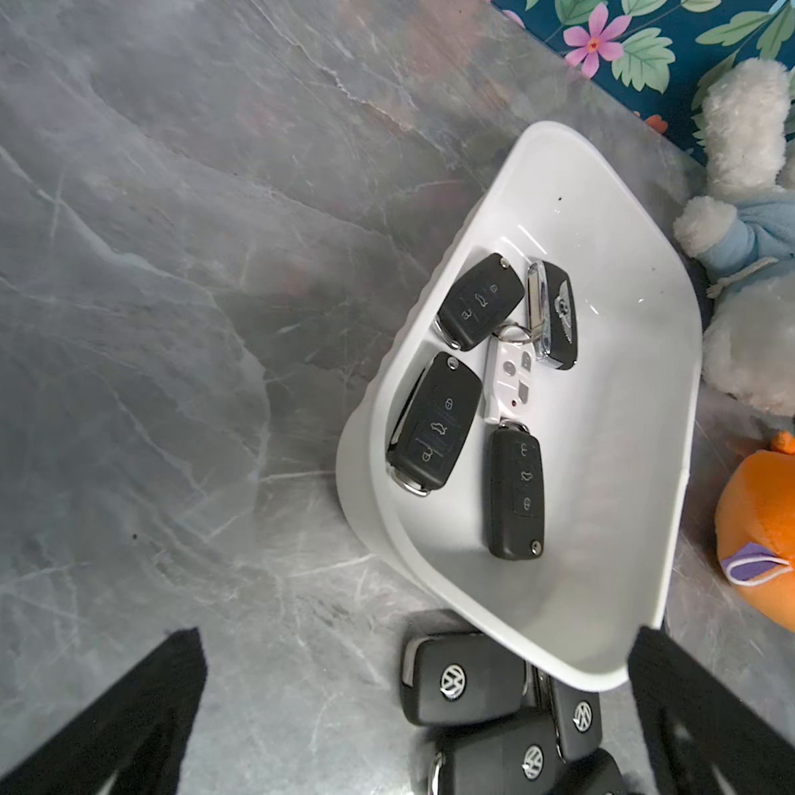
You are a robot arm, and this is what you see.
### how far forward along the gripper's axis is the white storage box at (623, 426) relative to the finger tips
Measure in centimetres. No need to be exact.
17 cm

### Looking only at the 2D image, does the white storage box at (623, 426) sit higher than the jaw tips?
Yes

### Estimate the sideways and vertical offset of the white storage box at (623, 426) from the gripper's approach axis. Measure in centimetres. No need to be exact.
Right 12 cm, then down 5 cm

